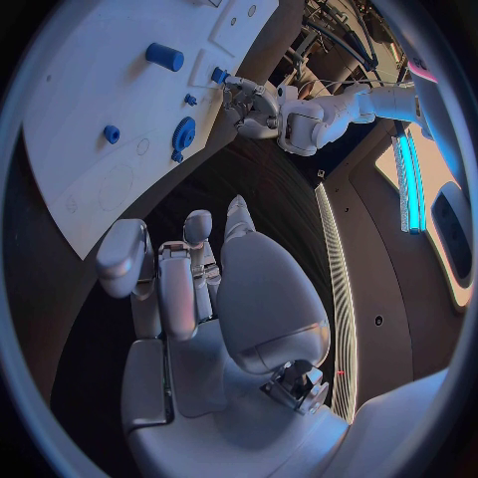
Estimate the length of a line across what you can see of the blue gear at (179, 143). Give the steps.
Real size ≈ 7.5 cm
Edges: (172, 158), (192, 118)
Apparent size = √((192 - 172)² + (158 - 118)²) = 45 px
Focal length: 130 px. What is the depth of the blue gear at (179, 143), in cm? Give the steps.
Distance = focal length × real size / apparent size = 130 × 7.5 / 45 = 21.7 cm
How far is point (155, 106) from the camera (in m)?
0.124
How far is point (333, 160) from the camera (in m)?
2.194
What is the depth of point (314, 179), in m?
2.392
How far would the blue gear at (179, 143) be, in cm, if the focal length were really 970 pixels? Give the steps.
Distance = focal length × real size / apparent size = 970 × 7.5 / 45 = 161.7 cm
